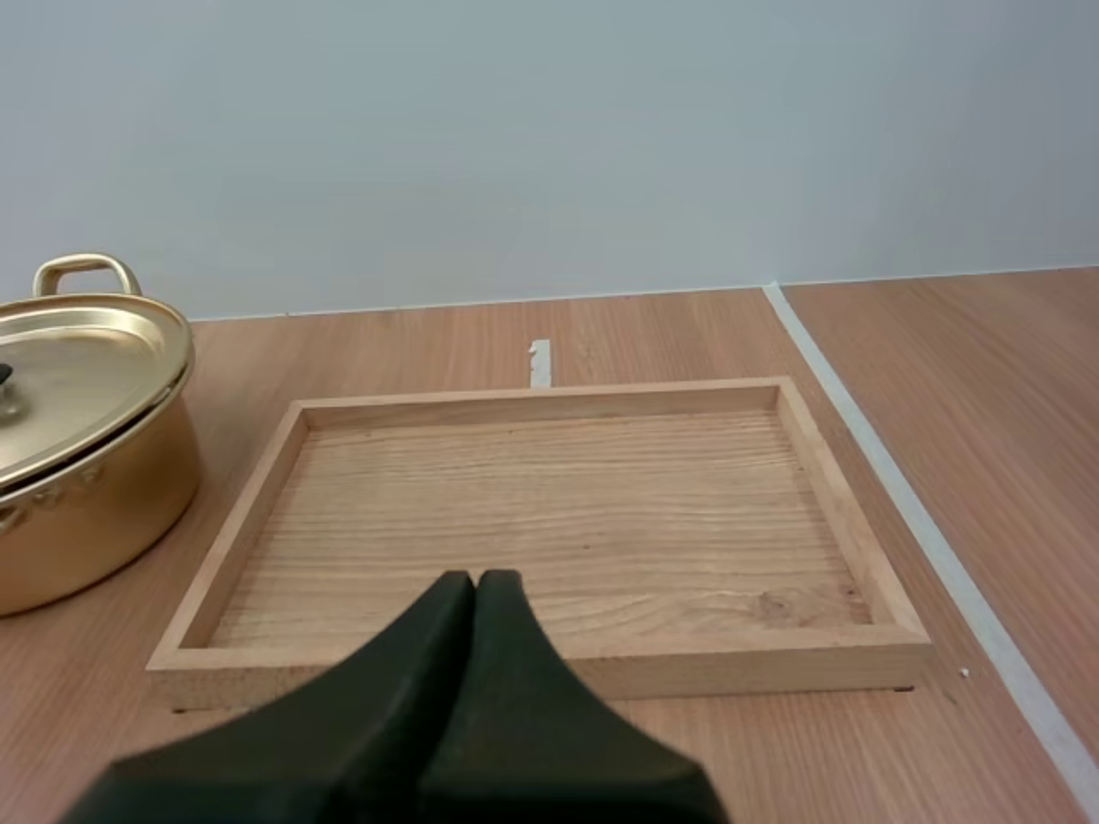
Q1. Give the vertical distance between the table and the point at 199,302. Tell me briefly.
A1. Relative to the table, the height of the point at 199,302 is 1.5 cm.

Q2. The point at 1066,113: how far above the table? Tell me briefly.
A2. Relative to the table, the height of the point at 1066,113 is 10.5 cm.

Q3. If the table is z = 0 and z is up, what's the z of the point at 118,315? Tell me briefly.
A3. Measured up from the table, the point at 118,315 is at 7.3 cm.

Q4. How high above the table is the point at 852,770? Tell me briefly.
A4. Relative to the table, the height of the point at 852,770 is 0.0 cm.

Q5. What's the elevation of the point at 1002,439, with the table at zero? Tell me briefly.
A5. Measured up from the table, the point at 1002,439 is at 0.0 cm.

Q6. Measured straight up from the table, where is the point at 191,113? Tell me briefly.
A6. The point at 191,113 is 14.1 cm above the table.

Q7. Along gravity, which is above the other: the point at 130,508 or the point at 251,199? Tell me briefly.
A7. The one that's higher is the point at 251,199.

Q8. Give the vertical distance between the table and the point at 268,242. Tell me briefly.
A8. Relative to the table, the height of the point at 268,242 is 5.7 cm.

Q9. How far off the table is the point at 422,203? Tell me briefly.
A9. The point at 422,203 is 7.6 cm above the table.

